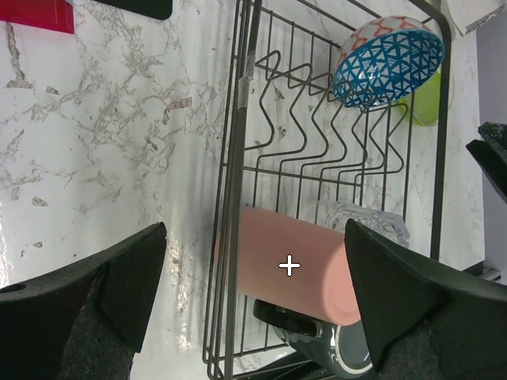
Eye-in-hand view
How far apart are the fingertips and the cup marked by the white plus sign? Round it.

0.09m.

